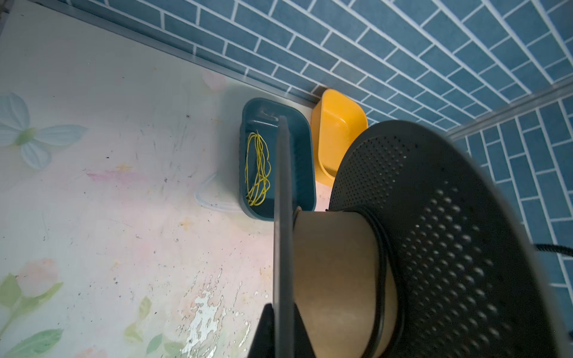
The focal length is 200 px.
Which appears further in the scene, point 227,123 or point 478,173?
point 227,123

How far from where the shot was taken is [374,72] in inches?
20.14

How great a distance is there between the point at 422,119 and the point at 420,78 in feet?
0.68

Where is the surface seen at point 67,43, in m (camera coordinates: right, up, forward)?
(-0.365, 0.248, 0.349)

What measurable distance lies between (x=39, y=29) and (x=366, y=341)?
1.956 feet

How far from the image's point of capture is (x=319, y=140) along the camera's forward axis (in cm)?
47.8

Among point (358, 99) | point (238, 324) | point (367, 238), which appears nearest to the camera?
point (367, 238)

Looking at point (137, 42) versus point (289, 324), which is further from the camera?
point (137, 42)

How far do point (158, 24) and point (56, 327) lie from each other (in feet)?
1.69

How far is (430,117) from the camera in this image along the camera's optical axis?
680 millimetres

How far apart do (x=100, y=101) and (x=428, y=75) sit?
0.73 m

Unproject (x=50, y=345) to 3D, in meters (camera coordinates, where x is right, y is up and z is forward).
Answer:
(-0.305, -0.186, 0.265)

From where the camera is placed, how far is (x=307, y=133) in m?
0.47

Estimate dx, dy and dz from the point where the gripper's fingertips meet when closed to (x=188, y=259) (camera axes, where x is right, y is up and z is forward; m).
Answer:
(-0.161, -0.055, 0.265)

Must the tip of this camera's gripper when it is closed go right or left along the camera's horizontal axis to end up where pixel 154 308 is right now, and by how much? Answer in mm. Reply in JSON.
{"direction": "left", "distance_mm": 199}

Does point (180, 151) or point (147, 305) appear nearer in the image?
point (147, 305)

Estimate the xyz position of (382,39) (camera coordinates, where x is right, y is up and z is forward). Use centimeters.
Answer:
(22.3, 31.3, 43.2)

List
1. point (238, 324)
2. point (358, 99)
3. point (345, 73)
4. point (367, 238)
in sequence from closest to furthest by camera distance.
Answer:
point (367, 238) → point (238, 324) → point (345, 73) → point (358, 99)

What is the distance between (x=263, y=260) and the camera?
42.1 centimetres

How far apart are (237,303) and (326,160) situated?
1.289ft

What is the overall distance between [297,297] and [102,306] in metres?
0.35

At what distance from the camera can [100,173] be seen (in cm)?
32.9

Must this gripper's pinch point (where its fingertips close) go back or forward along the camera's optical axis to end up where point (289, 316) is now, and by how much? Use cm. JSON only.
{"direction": "back", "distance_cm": 3.2}

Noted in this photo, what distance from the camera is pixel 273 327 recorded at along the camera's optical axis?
7.3 centimetres

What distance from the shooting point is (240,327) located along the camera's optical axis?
1.227 feet

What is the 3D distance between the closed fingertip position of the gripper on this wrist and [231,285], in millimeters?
320

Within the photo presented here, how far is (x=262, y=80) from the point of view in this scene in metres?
0.54
